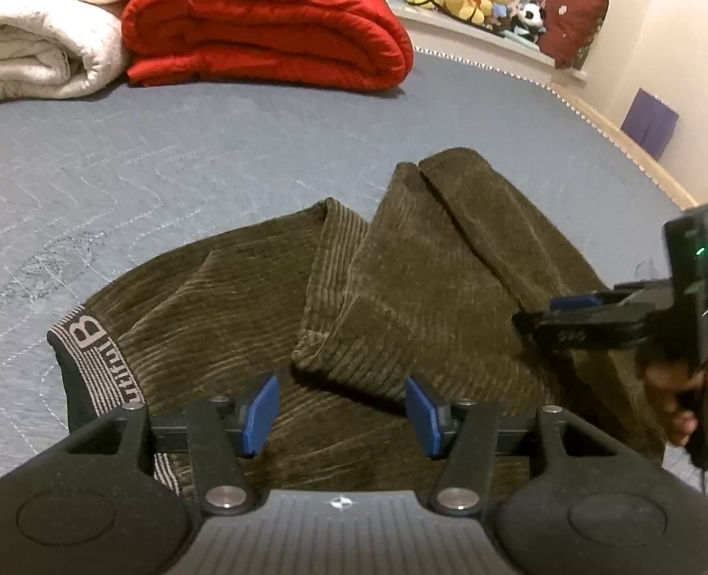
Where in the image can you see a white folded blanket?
(23,20)

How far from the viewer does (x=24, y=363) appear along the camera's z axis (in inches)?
8.96

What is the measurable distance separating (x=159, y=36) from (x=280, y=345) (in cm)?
64.2

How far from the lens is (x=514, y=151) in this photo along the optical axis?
0.707m

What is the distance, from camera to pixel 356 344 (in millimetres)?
246

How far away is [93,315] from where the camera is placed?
0.246 metres

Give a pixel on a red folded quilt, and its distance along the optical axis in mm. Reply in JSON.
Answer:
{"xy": [271, 20], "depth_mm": 564}

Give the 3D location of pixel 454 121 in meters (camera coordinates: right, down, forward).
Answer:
(0.207, -0.340, 0.740)

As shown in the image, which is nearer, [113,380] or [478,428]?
[478,428]

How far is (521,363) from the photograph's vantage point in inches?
10.61

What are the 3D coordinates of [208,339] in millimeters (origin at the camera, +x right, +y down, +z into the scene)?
(-104, 37, 267)

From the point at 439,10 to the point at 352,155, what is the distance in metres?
1.174

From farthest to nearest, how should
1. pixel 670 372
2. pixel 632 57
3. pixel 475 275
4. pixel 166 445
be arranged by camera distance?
pixel 632 57, pixel 475 275, pixel 670 372, pixel 166 445

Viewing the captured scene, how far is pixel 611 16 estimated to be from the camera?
1045mm

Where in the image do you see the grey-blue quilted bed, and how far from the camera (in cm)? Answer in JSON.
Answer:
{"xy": [144, 157], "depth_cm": 44.5}

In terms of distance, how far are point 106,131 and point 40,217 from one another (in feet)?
0.710

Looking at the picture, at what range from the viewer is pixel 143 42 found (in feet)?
1.799

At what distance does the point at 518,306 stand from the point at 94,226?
42.0 cm

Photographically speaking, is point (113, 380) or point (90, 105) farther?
point (90, 105)

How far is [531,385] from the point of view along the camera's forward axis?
25.7 cm
